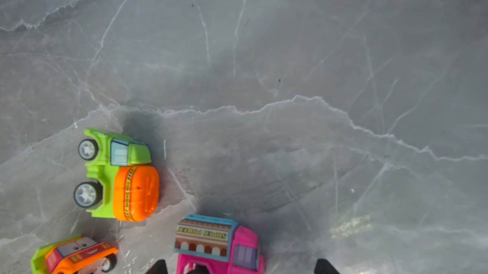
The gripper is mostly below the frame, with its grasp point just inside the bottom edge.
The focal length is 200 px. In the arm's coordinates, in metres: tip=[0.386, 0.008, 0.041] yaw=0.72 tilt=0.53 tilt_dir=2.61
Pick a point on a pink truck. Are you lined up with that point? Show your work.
Pink truck: pixel (220, 258)
Going straight down, the gripper lands at: (239, 266)
Error right in the picture ≈ -0.010 m
Error up in the picture ≈ 0.002 m
Picture right, in the arm's axes = (cos(yaw), sin(yaw)) = (cos(0.72), sin(0.72)) = (0.752, 0.659)
Picture up, in the arm's axes = (-sin(yaw), cos(yaw)) = (-0.659, 0.752)
Move = error right × picture right + error up × picture up = -0.010 × (0.752, 0.659) + 0.002 × (-0.659, 0.752) = (-0.009, -0.005) m
Target = tip + move = (0.386, 0.008) + (-0.009, -0.005) = (0.377, 0.003) m
Distance to move = √((-0.009)² + (-0.005)²) = 0.010 m
Lined up (within 0.02 m)? 0.010 < 0.02, so yes
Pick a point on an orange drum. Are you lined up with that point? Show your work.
Orange drum: pixel (119, 177)
Going straight down, the gripper lands at: (239, 266)
Error right in the picture ≈ -0.067 m
Error up in the picture ≈ 0.039 m
Picture right, in the arm's axes = (cos(yaw), sin(yaw)) = (cos(0.72), sin(0.72)) = (0.752, 0.659)
Picture up, in the arm's axes = (-sin(yaw), cos(yaw)) = (-0.659, 0.752)
Move = error right × picture right + error up × picture up = -0.067 × (0.752, 0.659) + 0.039 × (-0.659, 0.752) = (-0.076, -0.015) m
Target = tip + move = (0.386, 0.008) + (-0.076, -0.015) = (0.310, -0.007) m
Distance to move = √((-0.076)² + (-0.015)²) = 0.077 m
Lined up (within 0.02 m)? 0.077 ≥ 0.02, so no
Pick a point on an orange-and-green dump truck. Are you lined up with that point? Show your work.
Orange-and-green dump truck: pixel (65, 270)
Going straight down, the gripper lands at: (239, 266)
Error right in the picture ≈ -0.096 m
Error up in the picture ≈ -0.008 m
Picture right, in the arm's axes = (cos(yaw), sin(yaw)) = (cos(0.72), sin(0.72)) = (0.752, 0.659)
Picture up, in the arm's axes = (-sin(yaw), cos(yaw)) = (-0.659, 0.752)
Move = error right × picture right + error up × picture up = -0.096 × (0.752, 0.659) + (-0.008) × (-0.659, 0.752) = (-0.067, -0.069) m
Target = tip + move = (0.386, 0.008) + (-0.067, -0.069) = (0.319, -0.061) m
Distance to move = √((-0.067)² + (-0.069)²) = 0.096 m
Lined up (within 0.02 m)? 0.096 ≥ 0.02, so no
